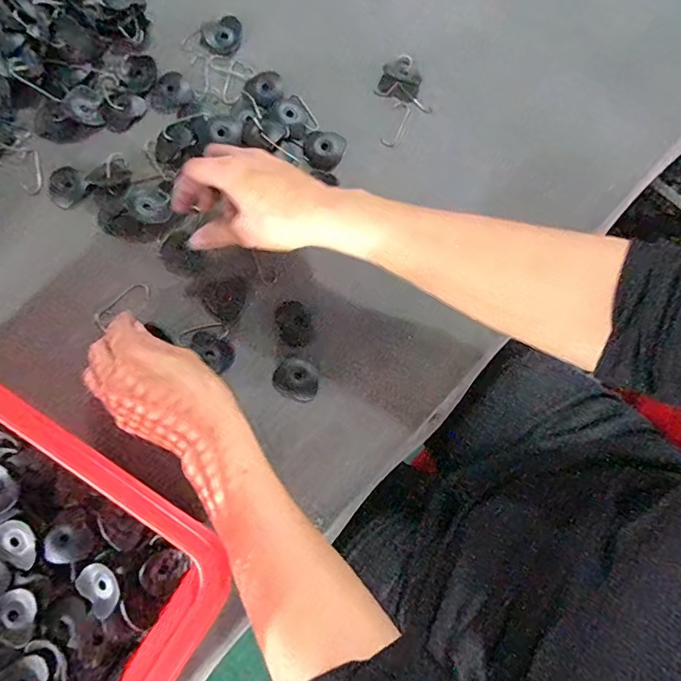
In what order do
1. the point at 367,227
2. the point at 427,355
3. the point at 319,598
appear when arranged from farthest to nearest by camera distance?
1. the point at 427,355
2. the point at 367,227
3. the point at 319,598

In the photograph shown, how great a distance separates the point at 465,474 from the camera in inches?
17.35

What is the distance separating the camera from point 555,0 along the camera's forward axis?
0.482 metres

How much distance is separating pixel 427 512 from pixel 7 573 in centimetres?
31.5

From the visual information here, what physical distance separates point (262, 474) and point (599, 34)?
51.7 centimetres

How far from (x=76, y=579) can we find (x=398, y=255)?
0.305 m

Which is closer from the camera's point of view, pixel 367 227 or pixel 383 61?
pixel 367 227

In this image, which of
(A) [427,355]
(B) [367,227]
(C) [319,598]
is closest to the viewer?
(C) [319,598]

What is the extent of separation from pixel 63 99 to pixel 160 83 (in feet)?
0.270

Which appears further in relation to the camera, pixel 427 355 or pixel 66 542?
pixel 427 355

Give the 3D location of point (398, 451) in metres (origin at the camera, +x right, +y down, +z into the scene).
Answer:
(0.045, 0.087, 0.392)

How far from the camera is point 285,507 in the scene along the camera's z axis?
1.027 feet

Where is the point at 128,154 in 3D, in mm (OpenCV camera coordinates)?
(-183, -160, 426)

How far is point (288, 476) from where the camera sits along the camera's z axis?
387mm

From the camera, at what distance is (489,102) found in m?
0.454

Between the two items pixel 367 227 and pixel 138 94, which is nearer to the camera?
pixel 367 227

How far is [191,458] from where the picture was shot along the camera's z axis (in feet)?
1.041

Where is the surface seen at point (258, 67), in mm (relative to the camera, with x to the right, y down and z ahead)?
(-74, -248, 448)

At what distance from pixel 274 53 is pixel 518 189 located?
0.844 ft

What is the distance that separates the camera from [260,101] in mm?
437

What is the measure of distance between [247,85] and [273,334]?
0.751ft

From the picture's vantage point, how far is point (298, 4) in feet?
1.513

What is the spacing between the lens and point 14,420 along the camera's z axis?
0.260 meters
